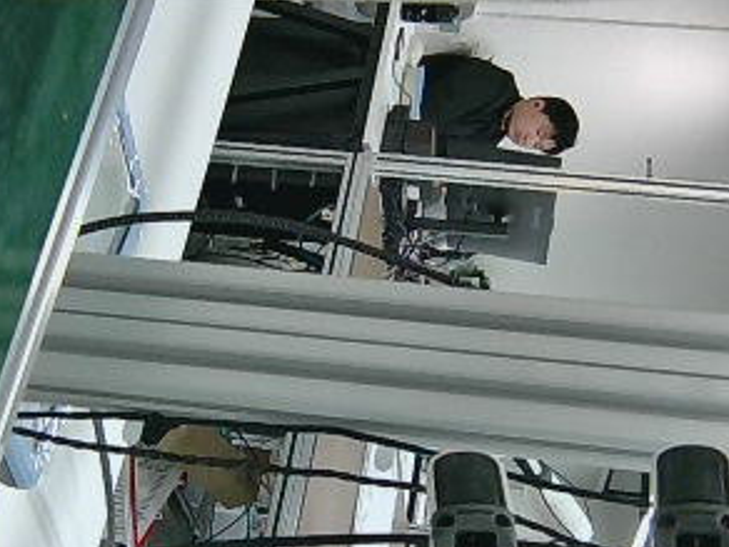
Q: how far is it the spot at pixel (x=215, y=313) to the spot at pixel (x=495, y=310)
Report lengths in centimetres.
A: Around 12.5 cm
Q: I need the actual distance from the spot at pixel (x=223, y=418) to the spot at pixel (x=515, y=448), not the on-screen one. Report lengths in centimetres.
A: Around 13.1 cm
Q: How far apart are the spot at pixel (x=198, y=378) and the spot at pixel (x=265, y=295) in real space, point to point, in centimetres?
A: Around 4.8 cm
Q: What's the depth to the spot at pixel (x=91, y=330), in centimetres?
A: Around 52.3 cm
